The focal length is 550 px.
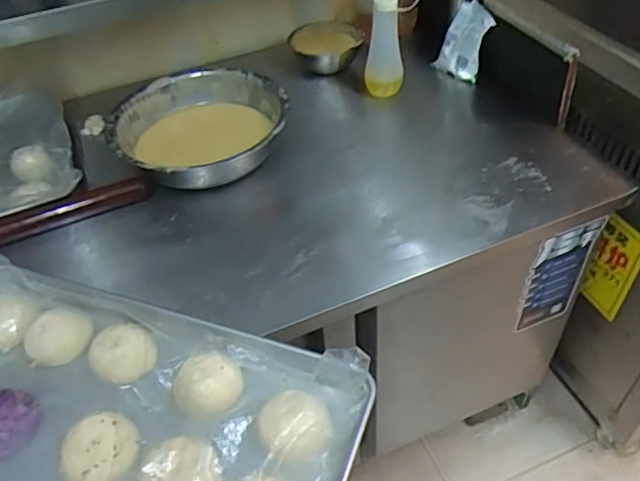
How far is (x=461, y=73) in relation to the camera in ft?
3.827

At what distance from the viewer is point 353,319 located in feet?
2.717

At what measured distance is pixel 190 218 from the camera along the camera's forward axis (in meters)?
0.949

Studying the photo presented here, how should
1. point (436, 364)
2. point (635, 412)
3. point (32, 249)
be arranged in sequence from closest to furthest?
point (32, 249) < point (436, 364) < point (635, 412)

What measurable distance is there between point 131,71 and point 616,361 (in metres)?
1.392

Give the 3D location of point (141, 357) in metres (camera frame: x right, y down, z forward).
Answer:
(-0.231, 0.152, 0.719)

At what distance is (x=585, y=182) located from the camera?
0.916m

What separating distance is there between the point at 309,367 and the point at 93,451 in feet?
0.868

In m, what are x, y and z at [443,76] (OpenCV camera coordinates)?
(0.267, -0.355, 1.199)

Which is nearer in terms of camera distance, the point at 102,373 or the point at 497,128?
the point at 102,373

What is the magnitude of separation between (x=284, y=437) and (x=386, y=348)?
0.362m

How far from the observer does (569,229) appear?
920 mm

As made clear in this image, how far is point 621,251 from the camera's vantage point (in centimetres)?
111.5

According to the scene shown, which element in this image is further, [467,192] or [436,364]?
[436,364]

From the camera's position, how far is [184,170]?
904mm

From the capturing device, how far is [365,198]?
942 millimetres

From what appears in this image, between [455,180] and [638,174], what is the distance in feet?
1.158

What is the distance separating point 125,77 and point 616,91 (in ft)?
3.806

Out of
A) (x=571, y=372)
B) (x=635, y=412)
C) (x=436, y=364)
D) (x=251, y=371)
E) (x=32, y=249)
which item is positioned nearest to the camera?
(x=251, y=371)

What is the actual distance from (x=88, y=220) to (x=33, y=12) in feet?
1.185

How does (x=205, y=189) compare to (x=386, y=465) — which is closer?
(x=205, y=189)

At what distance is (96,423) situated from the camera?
2.137 feet

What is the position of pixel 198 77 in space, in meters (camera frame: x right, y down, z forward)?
(-0.244, -0.328, 1.115)
